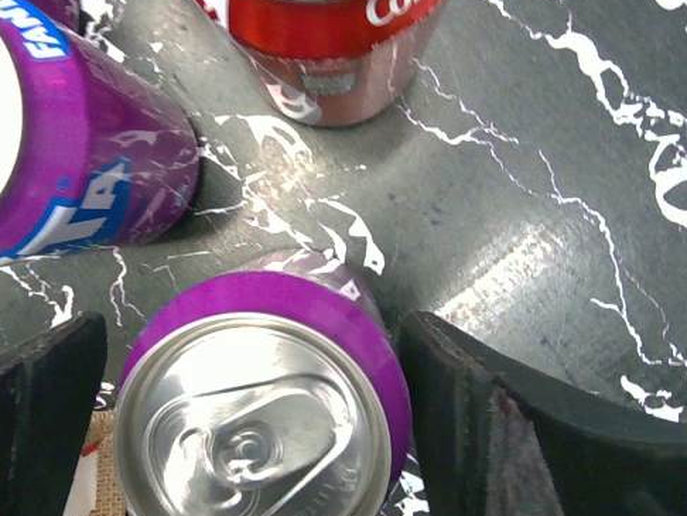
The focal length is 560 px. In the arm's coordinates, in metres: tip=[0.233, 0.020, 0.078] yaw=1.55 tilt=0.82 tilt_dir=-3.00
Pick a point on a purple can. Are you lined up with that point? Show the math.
Purple can: pixel (256, 481)
Going straight down, the gripper lands at: (253, 322)
Offset right in the picture ≈ 0.009 m
Offset up in the picture ≈ -0.020 m
Picture right, in the arm's axes = (cos(yaw), sin(yaw)) = (cos(1.55), sin(1.55)) = (0.021, 1.000)
Picture up, in the arm's axes = (-sin(yaw), cos(yaw)) = (-1.000, 0.021)
Move = offset right · picture right + offset up · picture up = 0.009 · (0.021, 1.000) + (-0.020) · (-1.000, 0.021) = (0.020, 0.009) m
Target = tip + move = (0.233, 0.020) + (0.020, 0.009) = (0.253, 0.029) m
Distance to move = √(0.020² + 0.009²) = 0.022 m
Lined up (within 0.02 m)? 0.022 ≥ 0.02, so no
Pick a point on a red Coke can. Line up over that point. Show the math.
Red Coke can: pixel (325, 2)
Going straight down, the gripper lands at: (253, 322)
Offset right in the picture ≈ 0.021 m
Offset up in the picture ≈ 0.066 m
Picture right, in the arm's axes = (cos(yaw), sin(yaw)) = (cos(1.55), sin(1.55)) = (0.021, 1.000)
Picture up, in the arm's axes = (-sin(yaw), cos(yaw)) = (-1.000, 0.021)
Move = offset right · picture right + offset up · picture up = 0.021 · (0.021, 1.000) + 0.066 · (-1.000, 0.021) = (-0.066, 0.022) m
Target = tip + move = (0.233, 0.020) + (-0.066, 0.022) = (0.167, 0.042) m
Distance to move = √((-0.066)² + 0.022²) = 0.070 m
Lined up already (within 0.02 m)? 0.070 ≥ 0.02, so no
